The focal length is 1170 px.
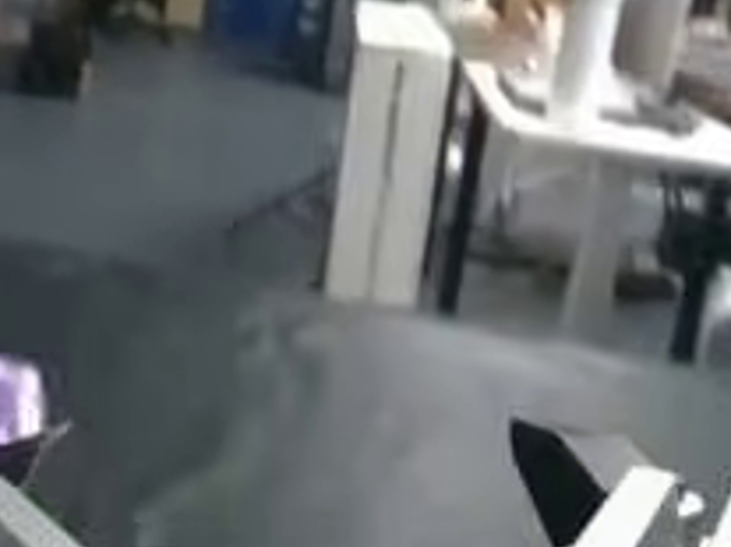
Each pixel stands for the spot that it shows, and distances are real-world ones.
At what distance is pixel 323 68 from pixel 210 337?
245.72 inches

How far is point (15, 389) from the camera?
45.7 cm

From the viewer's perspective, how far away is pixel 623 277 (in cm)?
379.7

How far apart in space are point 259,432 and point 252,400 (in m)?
0.030

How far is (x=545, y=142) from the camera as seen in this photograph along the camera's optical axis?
141.9 cm

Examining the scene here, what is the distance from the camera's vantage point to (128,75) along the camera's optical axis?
6.111 m

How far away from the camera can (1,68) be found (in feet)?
17.858

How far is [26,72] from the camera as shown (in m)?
5.377

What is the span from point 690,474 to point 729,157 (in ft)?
3.157

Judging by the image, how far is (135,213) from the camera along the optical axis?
3.690 m

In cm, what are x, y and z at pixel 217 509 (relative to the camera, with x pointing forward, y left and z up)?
(47.2, 6.1, -9.4)

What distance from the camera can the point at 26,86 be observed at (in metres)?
5.365

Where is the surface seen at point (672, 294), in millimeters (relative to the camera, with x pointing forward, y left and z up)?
(3772, -947, -57)

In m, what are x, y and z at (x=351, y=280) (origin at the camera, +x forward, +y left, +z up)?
(1.438, 0.021, -0.006)

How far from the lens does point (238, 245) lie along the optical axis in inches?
138.75
